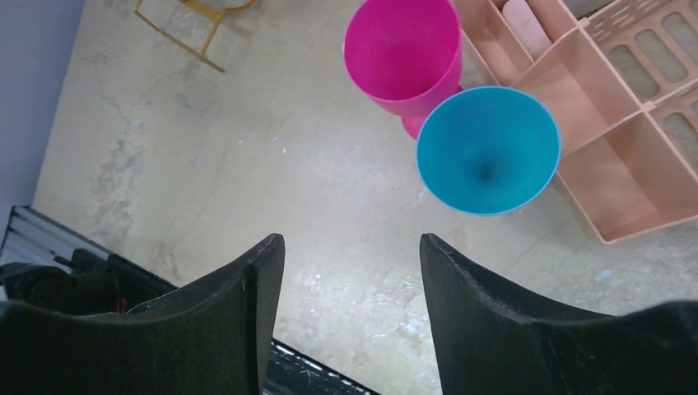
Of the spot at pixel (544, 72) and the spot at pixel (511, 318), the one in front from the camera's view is the spot at pixel (511, 318).
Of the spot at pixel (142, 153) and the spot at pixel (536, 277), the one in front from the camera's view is the spot at pixel (536, 277).
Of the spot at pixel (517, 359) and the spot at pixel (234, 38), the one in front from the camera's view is the spot at pixel (517, 359).
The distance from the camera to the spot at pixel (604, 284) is 0.333 m.
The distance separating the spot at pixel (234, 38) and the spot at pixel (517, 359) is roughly 0.548 m.
